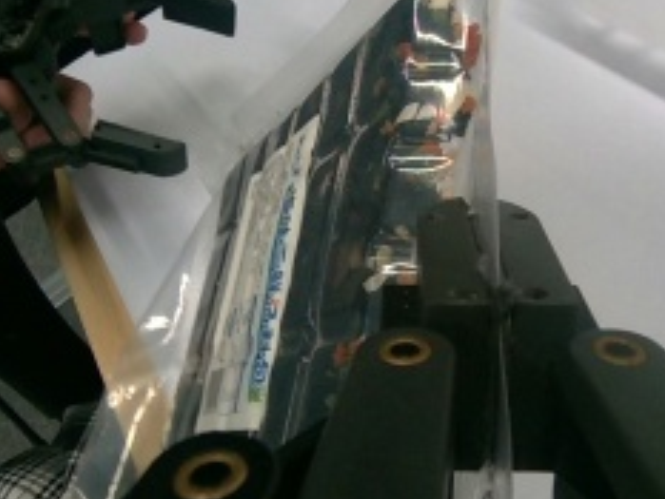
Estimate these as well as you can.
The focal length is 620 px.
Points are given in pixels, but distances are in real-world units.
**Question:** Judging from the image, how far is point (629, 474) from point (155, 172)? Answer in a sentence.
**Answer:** The vector from point (629, 474) to point (155, 172) has a length of 27.4 centimetres.

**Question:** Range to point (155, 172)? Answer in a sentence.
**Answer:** The image puts point (155, 172) at a depth of 29.8 centimetres.

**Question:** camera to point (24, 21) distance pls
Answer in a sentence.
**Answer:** Point (24, 21) sits 29.9 centimetres from the camera.

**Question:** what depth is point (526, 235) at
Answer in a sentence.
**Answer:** In this image, the depth of point (526, 235) is roughly 9.2 centimetres.

